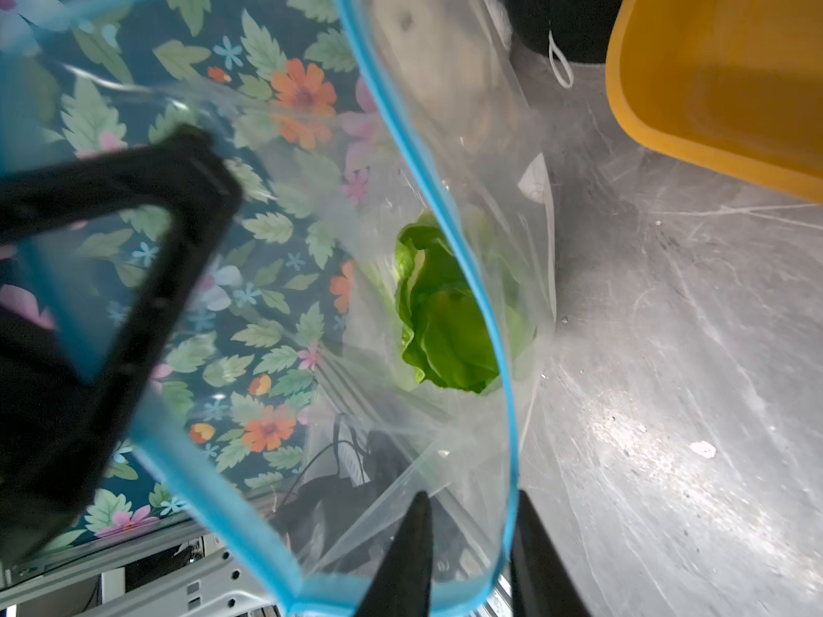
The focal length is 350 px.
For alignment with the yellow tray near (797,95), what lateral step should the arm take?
right 17.1 centimeters
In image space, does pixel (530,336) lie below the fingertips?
no
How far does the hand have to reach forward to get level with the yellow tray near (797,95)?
about 14.6 centimeters
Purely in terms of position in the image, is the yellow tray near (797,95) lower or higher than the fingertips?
higher
